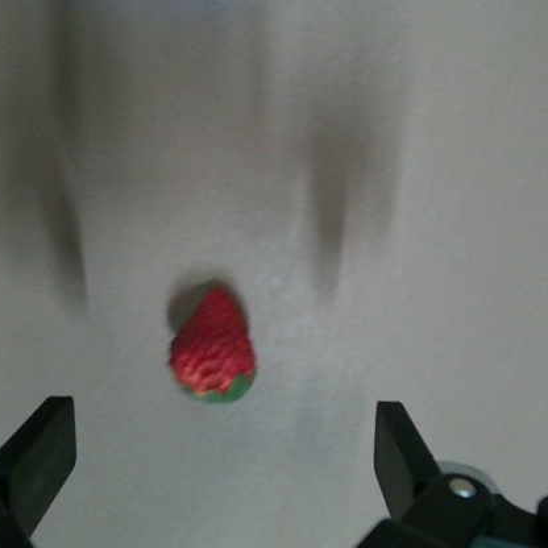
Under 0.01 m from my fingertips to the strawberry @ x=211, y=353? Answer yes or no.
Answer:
no
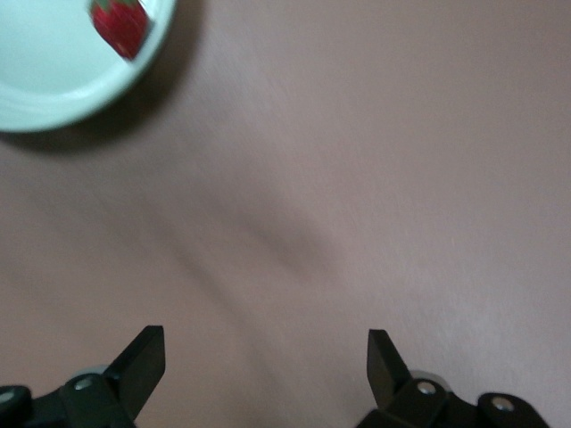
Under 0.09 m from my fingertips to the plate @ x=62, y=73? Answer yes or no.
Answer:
no
